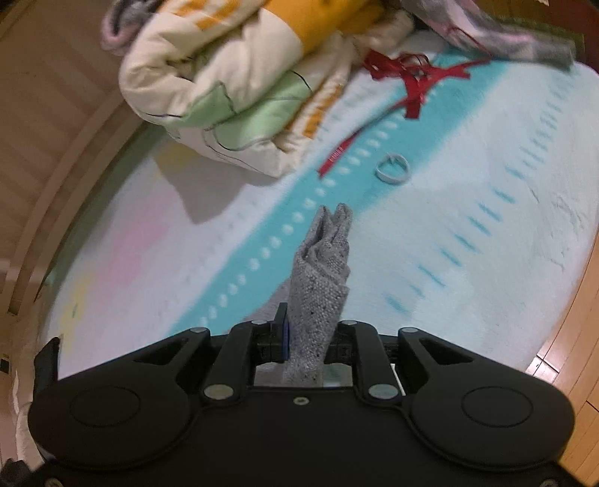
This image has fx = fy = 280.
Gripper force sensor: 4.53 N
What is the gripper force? 4.53 N
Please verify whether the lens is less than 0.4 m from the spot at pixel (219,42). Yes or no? Yes.
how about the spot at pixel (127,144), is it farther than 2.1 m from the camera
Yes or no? No.
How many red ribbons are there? Just one.
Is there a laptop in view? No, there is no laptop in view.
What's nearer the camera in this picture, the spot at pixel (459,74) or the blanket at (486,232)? Looks like the blanket at (486,232).
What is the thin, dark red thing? It is a ribbon tied in a loose bow.
